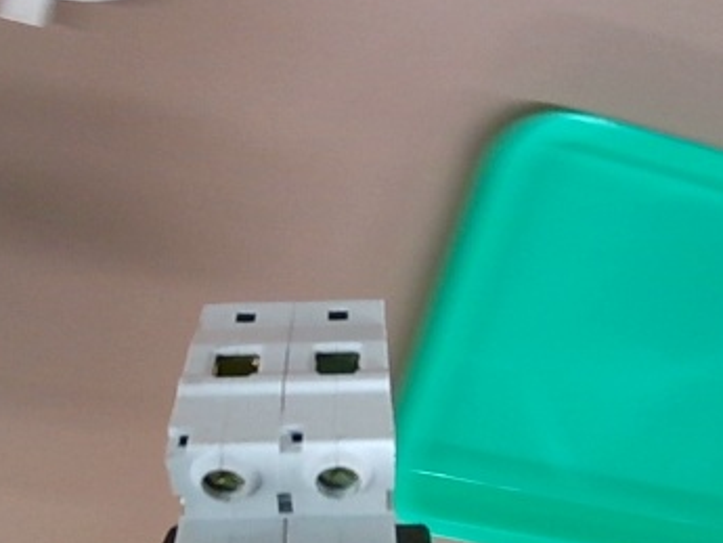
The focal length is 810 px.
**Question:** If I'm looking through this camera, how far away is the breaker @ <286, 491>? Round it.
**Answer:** 5 inches, roughly.

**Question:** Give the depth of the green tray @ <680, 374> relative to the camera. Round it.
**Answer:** Depth: 19 inches.

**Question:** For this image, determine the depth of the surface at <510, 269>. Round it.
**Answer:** That's 17 inches.

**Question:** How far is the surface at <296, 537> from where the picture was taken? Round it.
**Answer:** About 5 inches from the camera.

